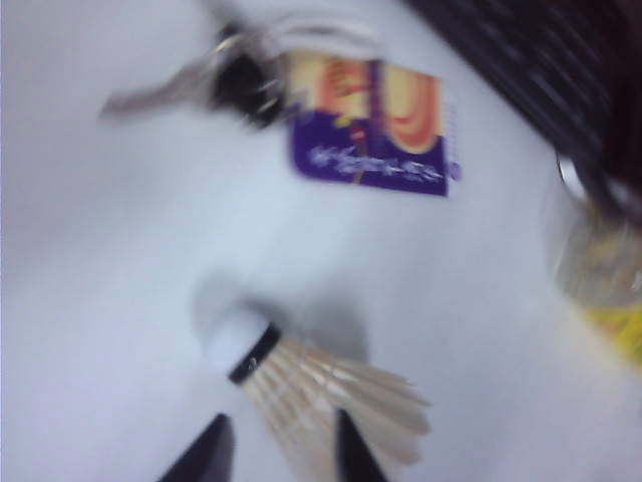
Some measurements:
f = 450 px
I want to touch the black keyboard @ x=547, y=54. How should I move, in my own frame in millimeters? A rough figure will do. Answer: right 139, then up 44, then forward 236
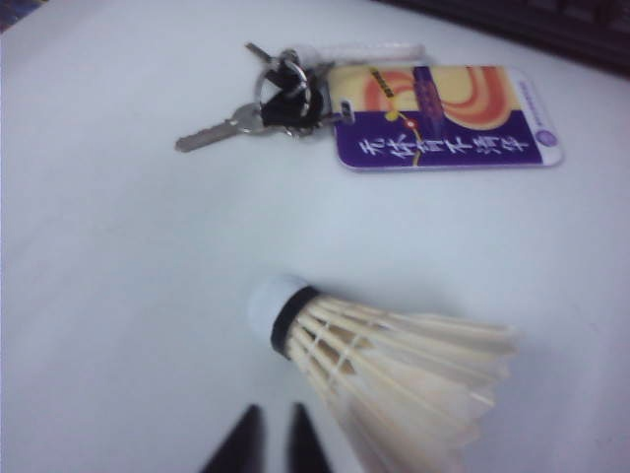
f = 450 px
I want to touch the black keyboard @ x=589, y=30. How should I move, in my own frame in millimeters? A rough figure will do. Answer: right 147, then up 61, then forward 196
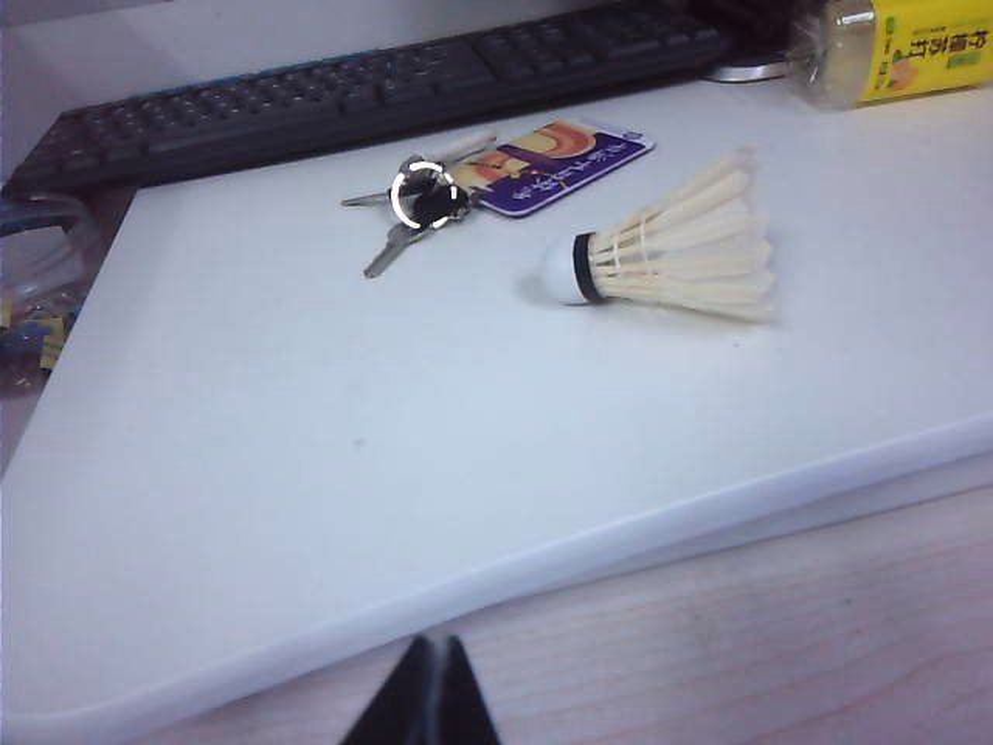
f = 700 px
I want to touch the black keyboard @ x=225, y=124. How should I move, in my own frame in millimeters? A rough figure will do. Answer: left 162, then up 6, then forward 372
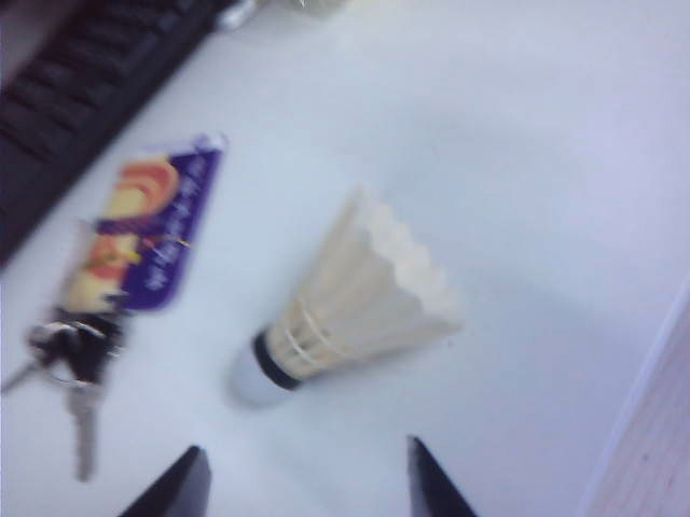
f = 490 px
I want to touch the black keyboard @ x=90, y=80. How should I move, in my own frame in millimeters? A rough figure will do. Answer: left 160, then up 28, then forward 260
